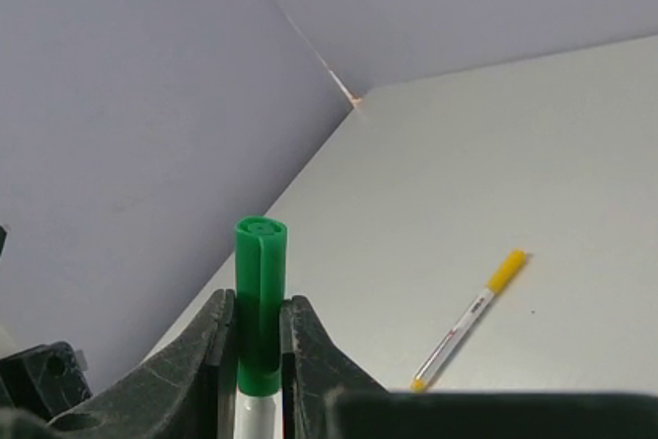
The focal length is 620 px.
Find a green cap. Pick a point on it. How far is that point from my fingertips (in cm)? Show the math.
Where the fingertips would meet: pixel (275, 301), depth ~ 14.9 cm
Green cap: pixel (261, 239), depth ~ 14.0 cm
Forward = object depth - fingertip depth = 14.0 - 14.9 = -0.9 cm
Right of the fingertips ~ -0.3 cm
Down from the fingertips ~ -1.5 cm
Total distance = sqrt(forward**2 + right**2 + down**2) = sqrt((-0.9)**2 + (-0.3)**2 + (-1.5)**2) = 1.8 cm
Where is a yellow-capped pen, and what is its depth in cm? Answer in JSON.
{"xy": [516, 259], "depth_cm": 49.3}
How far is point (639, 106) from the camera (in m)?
0.54
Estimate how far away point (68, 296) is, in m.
0.79
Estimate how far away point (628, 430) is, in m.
0.03
